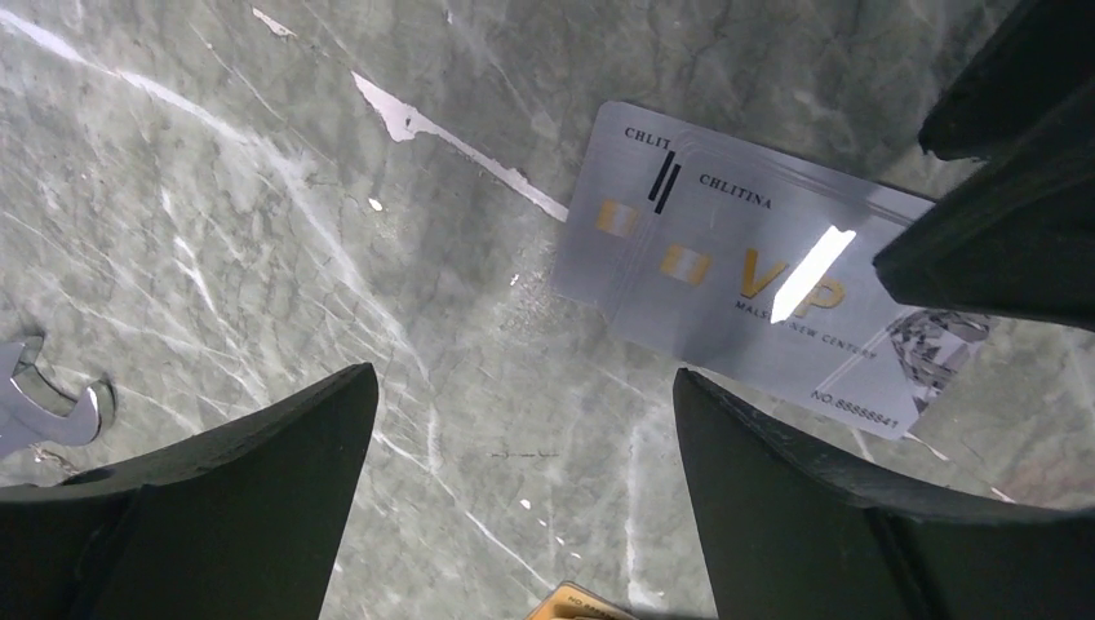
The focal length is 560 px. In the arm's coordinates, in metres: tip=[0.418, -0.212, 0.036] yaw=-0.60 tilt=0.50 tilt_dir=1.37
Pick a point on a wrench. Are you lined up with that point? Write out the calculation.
Wrench: at (40, 402)
Where the gripper would land: (541, 341)
Error right in the image ≈ -0.201 m
Error up in the image ≈ -0.048 m
Image right, in the arm's axes = (cos(yaw), sin(yaw)) = (cos(-0.60), sin(-0.60)) = (0.825, -0.565)
Image up, in the arm's axes = (-sin(yaw), cos(yaw)) = (0.565, 0.825)
Move = error right × image right + error up × image up = -0.201 × (0.825, -0.565) + (-0.048) × (0.565, 0.825) = (-0.193, 0.074) m
Target = tip + move = (0.418, -0.212) + (-0.193, 0.074) = (0.225, -0.138) m
Length of the move = √((-0.193)² + 0.074²) = 0.207 m
Lined up (within 0.02 m)? 0.207 ≥ 0.02, so no
